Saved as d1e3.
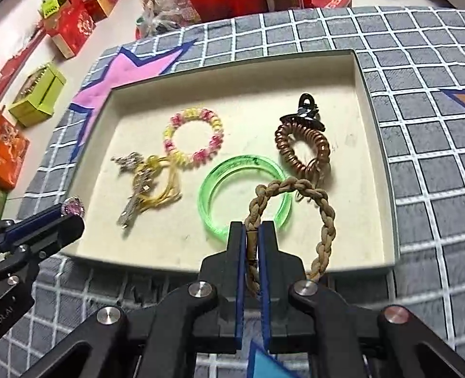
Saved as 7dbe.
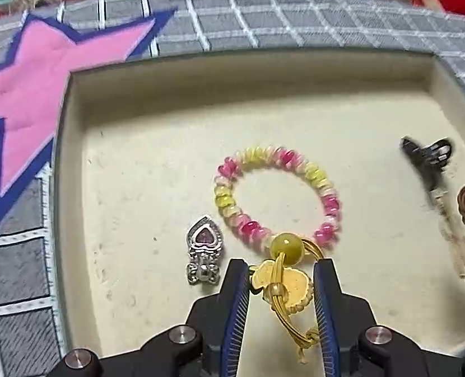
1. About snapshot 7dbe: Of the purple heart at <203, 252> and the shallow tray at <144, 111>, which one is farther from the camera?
shallow tray
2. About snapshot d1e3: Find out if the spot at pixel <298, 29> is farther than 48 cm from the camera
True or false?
false
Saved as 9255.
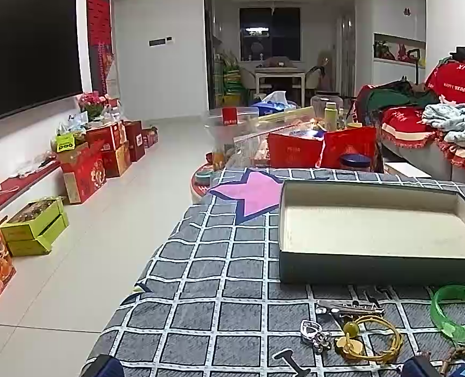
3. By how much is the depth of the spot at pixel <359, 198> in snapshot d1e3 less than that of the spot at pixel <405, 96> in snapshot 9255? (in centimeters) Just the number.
249.2
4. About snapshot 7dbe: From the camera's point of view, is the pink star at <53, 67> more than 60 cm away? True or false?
false
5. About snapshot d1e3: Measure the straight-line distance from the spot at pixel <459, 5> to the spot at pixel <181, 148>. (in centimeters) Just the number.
131.4
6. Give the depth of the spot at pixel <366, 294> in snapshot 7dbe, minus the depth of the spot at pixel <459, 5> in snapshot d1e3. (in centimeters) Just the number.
-61.3
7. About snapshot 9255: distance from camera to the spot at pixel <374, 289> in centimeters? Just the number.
30.1
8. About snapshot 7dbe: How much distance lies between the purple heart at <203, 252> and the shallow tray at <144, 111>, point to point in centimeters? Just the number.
10.5
